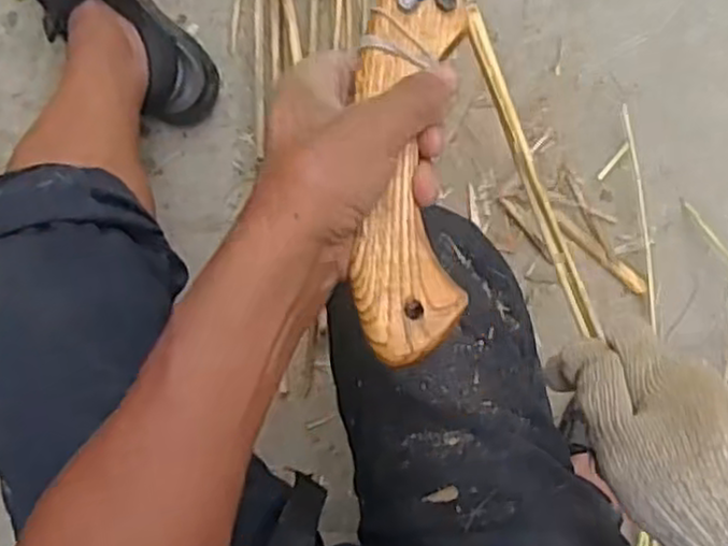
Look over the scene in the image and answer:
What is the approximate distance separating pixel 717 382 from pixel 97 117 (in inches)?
22.49

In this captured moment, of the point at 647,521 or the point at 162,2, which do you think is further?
the point at 162,2

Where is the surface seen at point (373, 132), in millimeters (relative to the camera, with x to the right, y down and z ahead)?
(6, -59, 354)

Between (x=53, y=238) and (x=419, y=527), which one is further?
(x=53, y=238)

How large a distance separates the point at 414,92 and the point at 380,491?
290 millimetres

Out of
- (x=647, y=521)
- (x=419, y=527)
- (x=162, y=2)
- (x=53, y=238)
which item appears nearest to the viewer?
(x=647, y=521)

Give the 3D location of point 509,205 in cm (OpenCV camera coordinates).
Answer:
(17.3, -7.4, 90.8)

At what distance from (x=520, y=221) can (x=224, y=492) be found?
2.050ft

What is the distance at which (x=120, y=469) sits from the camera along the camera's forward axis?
0.323 m

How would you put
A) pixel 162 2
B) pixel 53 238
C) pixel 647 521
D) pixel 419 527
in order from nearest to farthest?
pixel 647 521
pixel 419 527
pixel 53 238
pixel 162 2

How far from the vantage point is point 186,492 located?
0.331 m

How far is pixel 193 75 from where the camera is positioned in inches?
35.50

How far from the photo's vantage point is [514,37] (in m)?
0.930

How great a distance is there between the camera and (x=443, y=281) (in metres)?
0.384

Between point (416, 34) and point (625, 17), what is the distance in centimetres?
63.2

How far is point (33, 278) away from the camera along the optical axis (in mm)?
514

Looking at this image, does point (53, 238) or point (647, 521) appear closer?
point (647, 521)

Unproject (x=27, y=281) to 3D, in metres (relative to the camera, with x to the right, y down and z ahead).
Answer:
(-0.206, 0.009, 0.512)

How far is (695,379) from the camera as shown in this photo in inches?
14.33

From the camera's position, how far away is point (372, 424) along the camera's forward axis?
1.783 ft

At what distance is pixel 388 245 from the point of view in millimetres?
381

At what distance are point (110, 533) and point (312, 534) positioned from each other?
242mm

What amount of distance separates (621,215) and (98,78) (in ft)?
1.886
